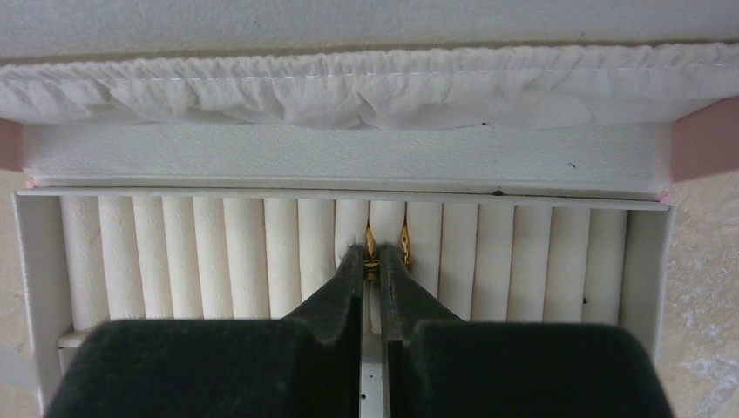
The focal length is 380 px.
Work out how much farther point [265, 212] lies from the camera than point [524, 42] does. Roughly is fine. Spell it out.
seven centimetres
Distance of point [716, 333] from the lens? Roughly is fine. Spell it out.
twenty centimetres
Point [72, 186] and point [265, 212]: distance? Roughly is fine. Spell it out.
seven centimetres
